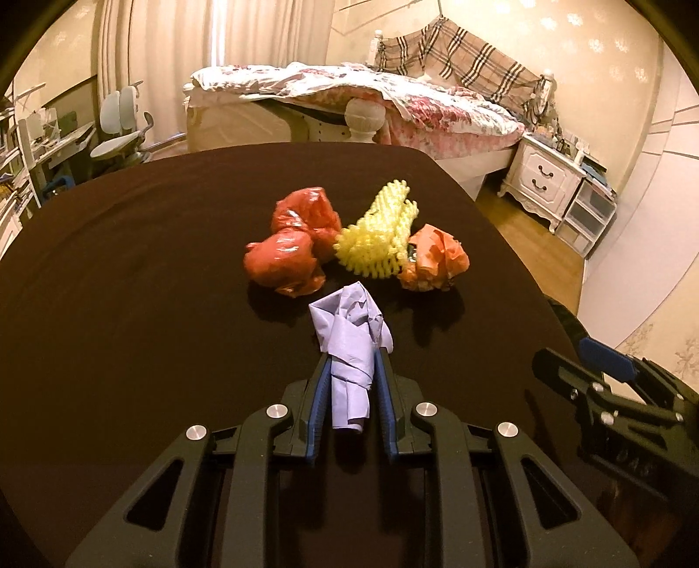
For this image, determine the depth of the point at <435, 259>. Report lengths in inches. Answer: Approximately 5.8 inches.
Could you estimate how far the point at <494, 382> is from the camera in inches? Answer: Approximately 5.4 inches.
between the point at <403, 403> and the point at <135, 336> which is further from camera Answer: The point at <135, 336>.
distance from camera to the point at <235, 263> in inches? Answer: Approximately 7.0 inches.
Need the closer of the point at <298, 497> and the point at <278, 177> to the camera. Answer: The point at <298, 497>.
